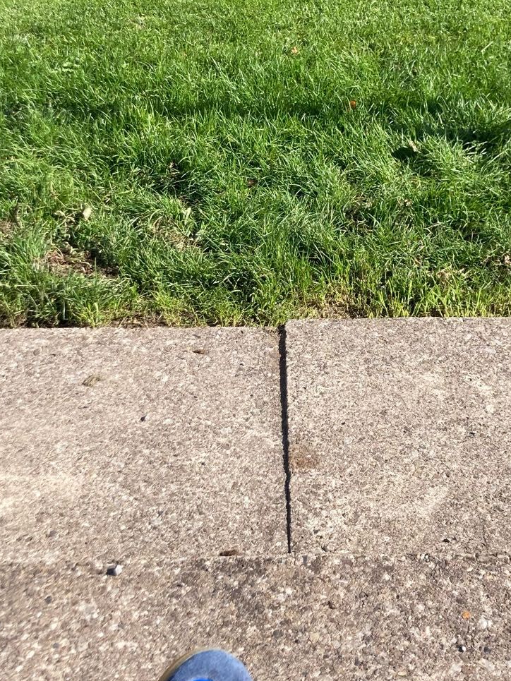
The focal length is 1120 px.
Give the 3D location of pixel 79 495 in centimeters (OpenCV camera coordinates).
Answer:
(-37, 32, 236)

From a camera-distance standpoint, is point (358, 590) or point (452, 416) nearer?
point (358, 590)

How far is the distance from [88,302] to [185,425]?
0.61m

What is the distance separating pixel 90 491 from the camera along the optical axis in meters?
2.37

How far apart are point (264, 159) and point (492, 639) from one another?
1.90 metres

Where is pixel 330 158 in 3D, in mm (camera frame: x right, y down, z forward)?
(239, -580, 3547)

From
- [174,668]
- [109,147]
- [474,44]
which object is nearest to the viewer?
[174,668]

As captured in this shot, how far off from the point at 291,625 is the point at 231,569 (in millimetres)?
175

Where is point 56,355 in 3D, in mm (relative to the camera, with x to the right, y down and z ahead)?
(-491, 35, 2793)

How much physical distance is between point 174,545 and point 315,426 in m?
0.46

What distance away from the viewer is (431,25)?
4.43 m

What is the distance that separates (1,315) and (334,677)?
1458mm

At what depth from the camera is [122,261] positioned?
3.13 metres

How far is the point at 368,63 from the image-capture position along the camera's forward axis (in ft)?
13.4

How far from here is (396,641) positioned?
2044mm

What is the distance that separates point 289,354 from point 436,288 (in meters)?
0.50

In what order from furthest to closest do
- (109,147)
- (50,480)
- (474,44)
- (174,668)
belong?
(474,44) > (109,147) > (50,480) > (174,668)

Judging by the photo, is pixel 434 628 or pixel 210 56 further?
pixel 210 56

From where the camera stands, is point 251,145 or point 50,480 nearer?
point 50,480

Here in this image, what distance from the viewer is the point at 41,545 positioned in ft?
7.36

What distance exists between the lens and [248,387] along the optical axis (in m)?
2.67

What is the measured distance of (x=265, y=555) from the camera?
2221 mm

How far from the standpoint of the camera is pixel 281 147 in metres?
3.59
